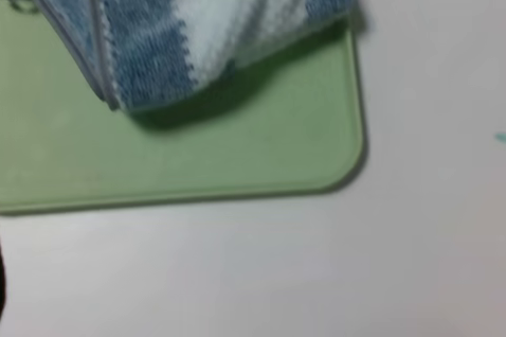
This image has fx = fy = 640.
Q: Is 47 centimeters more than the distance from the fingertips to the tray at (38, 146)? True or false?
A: true
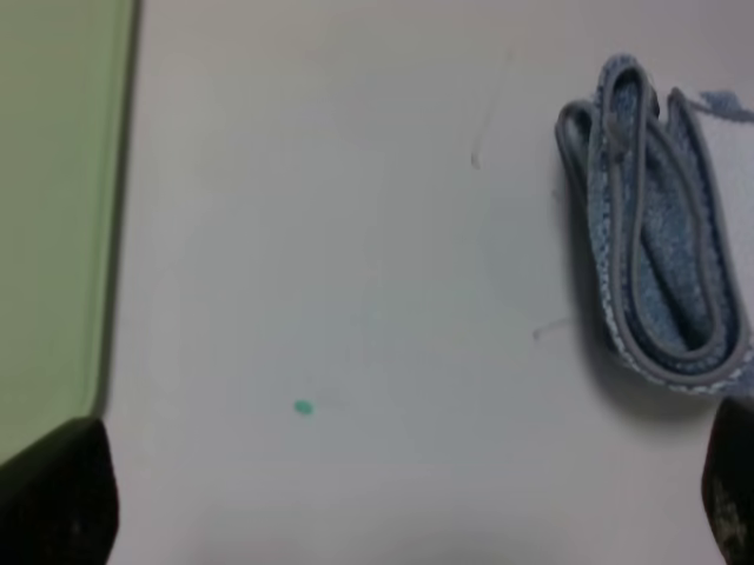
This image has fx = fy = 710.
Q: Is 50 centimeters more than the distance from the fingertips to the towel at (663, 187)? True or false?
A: true
